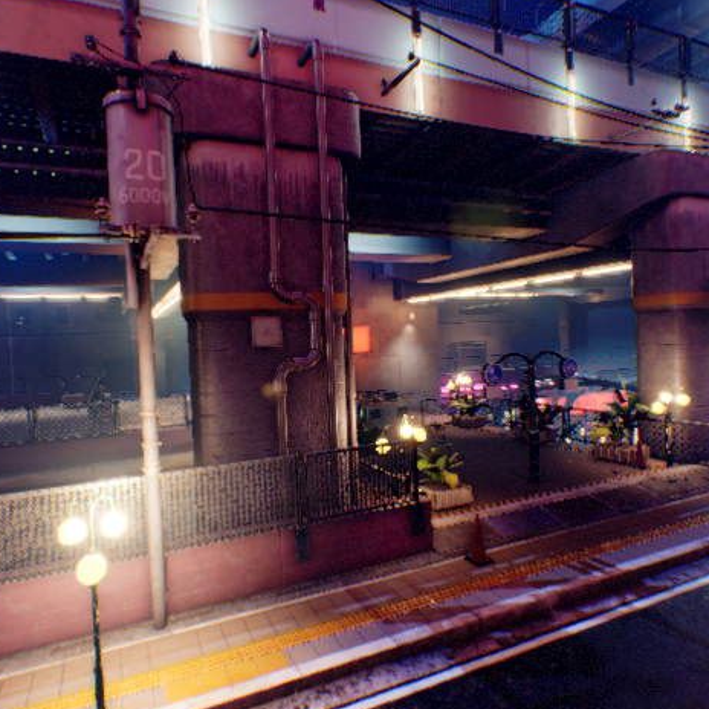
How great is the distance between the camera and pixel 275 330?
9385 millimetres

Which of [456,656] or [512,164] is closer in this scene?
[456,656]

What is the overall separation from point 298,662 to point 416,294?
23.9 metres

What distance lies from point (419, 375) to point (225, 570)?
24989 millimetres

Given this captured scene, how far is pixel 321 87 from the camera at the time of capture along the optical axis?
9.60 m

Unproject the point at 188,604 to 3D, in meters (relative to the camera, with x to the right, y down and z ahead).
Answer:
(-2.59, 3.87, 7.42)

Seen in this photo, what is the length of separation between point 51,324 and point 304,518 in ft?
153

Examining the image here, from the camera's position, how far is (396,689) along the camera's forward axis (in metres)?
6.09

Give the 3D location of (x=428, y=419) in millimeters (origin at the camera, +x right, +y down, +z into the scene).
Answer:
(3426, 3071, 23555)

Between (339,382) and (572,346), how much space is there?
53.5m

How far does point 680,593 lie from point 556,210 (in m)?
13.4

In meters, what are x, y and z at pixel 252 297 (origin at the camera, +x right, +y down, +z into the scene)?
(-1.99, -1.11, 9.29)

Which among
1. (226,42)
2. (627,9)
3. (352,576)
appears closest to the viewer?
(352,576)

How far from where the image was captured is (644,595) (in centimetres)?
831

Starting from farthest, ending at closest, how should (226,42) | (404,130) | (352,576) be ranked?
(404,130) > (226,42) > (352,576)

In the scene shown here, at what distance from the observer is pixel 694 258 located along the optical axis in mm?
15459

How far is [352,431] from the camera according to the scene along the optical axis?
35.6 feet

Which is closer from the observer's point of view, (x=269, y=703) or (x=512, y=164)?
(x=269, y=703)

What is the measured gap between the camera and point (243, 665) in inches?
244

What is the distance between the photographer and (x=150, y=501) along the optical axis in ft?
22.6

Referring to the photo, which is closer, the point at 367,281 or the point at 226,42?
the point at 226,42

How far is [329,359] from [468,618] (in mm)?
4978

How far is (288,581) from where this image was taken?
8.15m
